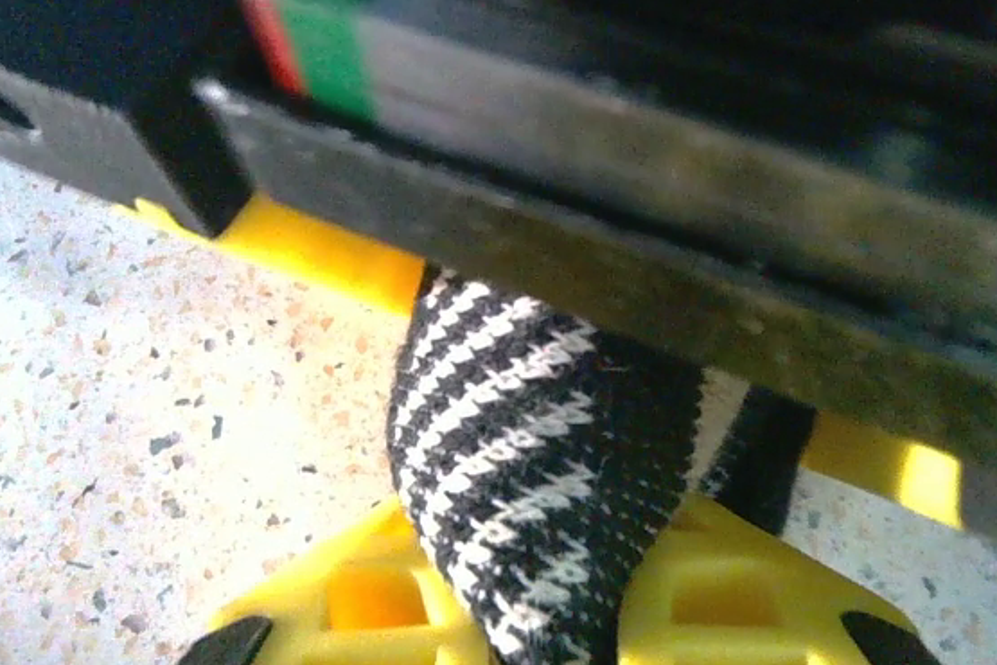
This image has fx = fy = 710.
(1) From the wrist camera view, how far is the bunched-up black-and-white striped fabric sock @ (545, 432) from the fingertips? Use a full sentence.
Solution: The bunched-up black-and-white striped fabric sock @ (545, 432) lies roughly 1.4 inches from the fingertips.
